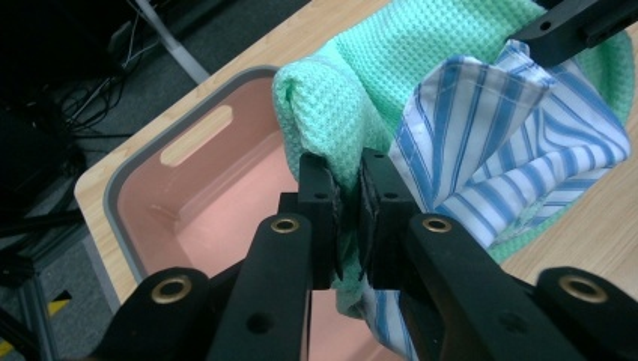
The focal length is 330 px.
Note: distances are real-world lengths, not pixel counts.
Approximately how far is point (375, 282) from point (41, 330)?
1492mm

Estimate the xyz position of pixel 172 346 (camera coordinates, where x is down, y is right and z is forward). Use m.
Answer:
(0.025, -0.022, 0.048)

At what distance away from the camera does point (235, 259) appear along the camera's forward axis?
314 millimetres

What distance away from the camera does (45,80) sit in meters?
1.537

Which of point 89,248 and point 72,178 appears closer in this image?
point 89,248

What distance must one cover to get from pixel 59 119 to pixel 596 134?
6.315 feet

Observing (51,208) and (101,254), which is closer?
(101,254)

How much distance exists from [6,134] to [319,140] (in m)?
1.519

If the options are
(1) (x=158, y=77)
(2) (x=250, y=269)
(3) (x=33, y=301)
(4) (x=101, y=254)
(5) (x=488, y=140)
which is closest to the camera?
(2) (x=250, y=269)

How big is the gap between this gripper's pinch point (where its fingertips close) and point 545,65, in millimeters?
85

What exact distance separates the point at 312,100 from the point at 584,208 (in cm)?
28.3

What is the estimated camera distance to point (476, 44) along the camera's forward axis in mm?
117

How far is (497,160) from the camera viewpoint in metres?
0.104

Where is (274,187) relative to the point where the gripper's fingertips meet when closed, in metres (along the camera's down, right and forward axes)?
(0.005, -0.056, 0.229)

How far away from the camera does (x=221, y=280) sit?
0.227 feet

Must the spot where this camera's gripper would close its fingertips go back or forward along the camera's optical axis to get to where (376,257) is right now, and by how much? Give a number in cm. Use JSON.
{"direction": "back", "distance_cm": 3.0}

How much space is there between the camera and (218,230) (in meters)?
0.332

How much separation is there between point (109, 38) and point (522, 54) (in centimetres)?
219.2

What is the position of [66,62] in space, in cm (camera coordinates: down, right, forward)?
(-51.7, -110.0, 141.3)

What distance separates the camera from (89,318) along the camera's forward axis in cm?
110.6

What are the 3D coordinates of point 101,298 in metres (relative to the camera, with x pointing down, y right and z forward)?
(0.411, -0.759, 1.129)

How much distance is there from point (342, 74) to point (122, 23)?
2194 millimetres

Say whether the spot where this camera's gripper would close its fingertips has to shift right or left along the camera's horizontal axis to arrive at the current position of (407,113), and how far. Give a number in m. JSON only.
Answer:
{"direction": "right", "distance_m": 0.019}

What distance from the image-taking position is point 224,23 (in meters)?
1.680

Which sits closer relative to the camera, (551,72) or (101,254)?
(551,72)

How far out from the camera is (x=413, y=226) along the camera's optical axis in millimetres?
73

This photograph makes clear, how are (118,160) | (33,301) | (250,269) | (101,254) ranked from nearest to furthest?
1. (250,269)
2. (101,254)
3. (118,160)
4. (33,301)
